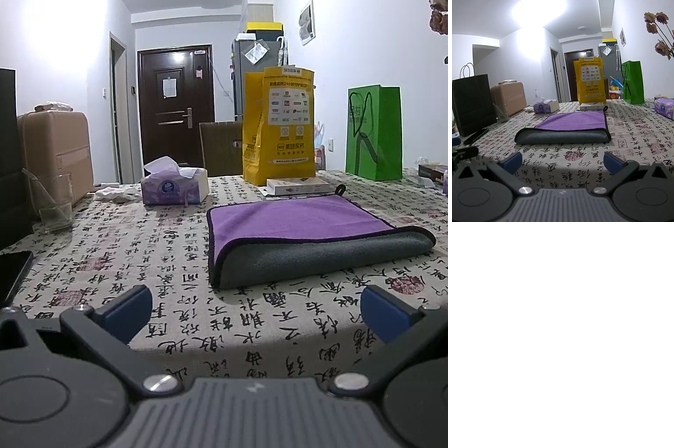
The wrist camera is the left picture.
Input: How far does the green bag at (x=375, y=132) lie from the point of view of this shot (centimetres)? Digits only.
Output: 80.3
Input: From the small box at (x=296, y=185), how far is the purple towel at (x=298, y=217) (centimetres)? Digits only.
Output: 18.6
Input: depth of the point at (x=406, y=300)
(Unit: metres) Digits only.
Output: 0.283
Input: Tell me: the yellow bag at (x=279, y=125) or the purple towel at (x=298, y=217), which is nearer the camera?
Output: purple towel
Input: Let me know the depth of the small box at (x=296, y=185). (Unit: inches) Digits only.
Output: 28.4
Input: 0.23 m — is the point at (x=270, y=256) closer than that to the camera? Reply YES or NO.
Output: NO
